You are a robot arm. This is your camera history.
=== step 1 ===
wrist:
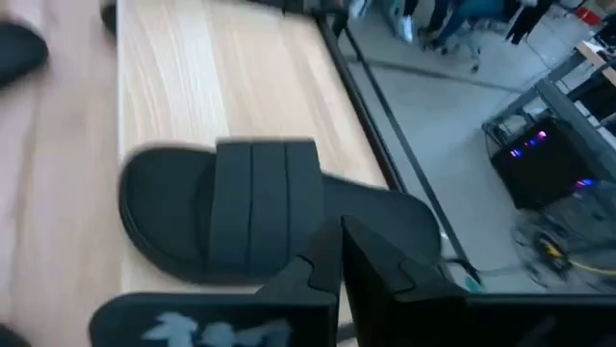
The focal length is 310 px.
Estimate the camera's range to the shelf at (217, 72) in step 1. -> 12.4 in.
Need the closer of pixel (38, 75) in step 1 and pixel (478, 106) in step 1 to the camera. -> Pixel (38, 75) in step 1.
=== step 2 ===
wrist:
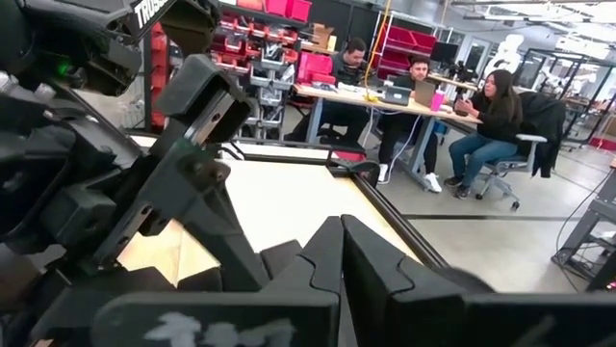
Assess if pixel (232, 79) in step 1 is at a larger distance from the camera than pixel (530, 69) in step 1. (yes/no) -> No.
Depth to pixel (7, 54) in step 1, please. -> 14.3 in.
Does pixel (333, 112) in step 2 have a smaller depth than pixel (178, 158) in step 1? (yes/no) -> No.
